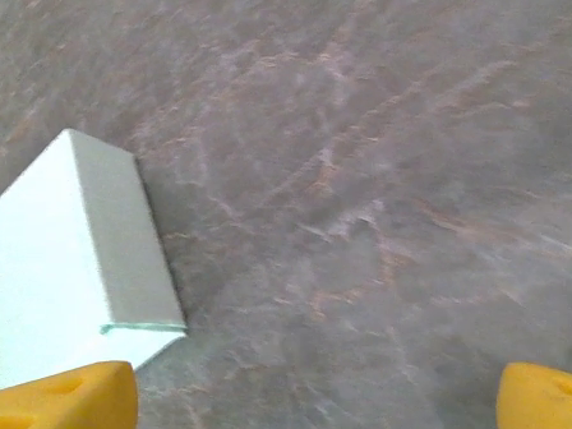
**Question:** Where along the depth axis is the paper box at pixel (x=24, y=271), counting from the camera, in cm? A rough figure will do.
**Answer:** about 23 centimeters

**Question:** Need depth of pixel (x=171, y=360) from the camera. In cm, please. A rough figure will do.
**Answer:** about 23 centimeters

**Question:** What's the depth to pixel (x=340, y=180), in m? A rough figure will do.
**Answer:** about 0.20 meters

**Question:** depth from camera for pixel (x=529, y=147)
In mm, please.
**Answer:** about 158 millimeters

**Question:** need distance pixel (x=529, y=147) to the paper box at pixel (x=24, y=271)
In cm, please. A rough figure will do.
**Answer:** about 22 centimeters

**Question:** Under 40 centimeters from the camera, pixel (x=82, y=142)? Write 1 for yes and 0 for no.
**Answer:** 1

